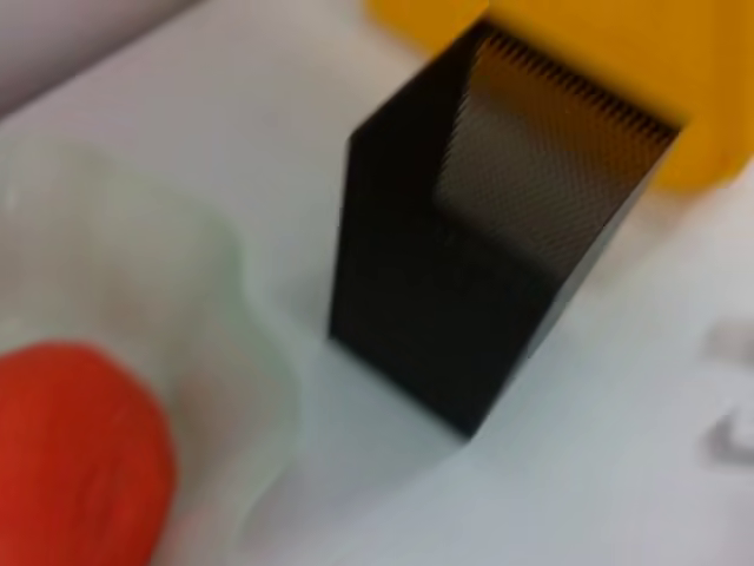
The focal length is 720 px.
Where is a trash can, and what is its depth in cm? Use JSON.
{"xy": [660, 60], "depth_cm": 29.3}
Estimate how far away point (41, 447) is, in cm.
19.4
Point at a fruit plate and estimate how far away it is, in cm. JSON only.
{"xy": [224, 295], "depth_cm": 25.9}
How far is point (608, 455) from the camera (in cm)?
27.0
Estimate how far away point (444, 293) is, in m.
0.223
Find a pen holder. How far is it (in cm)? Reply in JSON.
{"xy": [471, 271], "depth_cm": 20.7}
